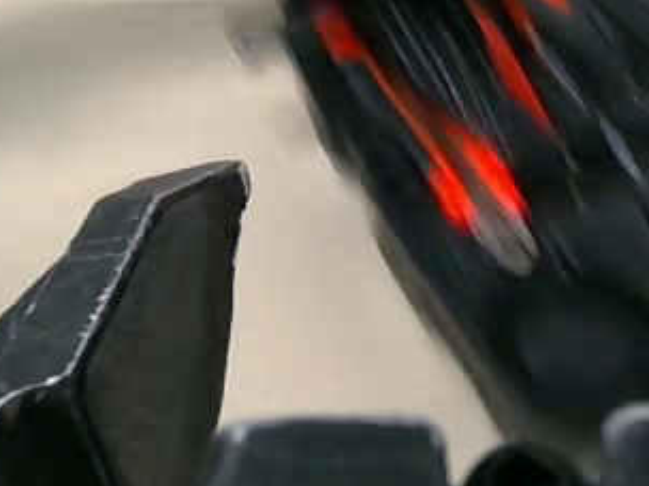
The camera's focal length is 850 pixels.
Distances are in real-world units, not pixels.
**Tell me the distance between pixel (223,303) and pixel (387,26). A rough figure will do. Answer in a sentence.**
The distance is about 20 centimeters.

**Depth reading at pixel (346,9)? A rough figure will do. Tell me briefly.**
28 centimeters, roughly.

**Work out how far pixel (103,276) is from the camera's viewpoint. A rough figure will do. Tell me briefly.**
Roughly 7 centimeters from the viewpoint.

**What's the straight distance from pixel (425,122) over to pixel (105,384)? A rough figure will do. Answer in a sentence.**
They're about 21 centimeters apart.

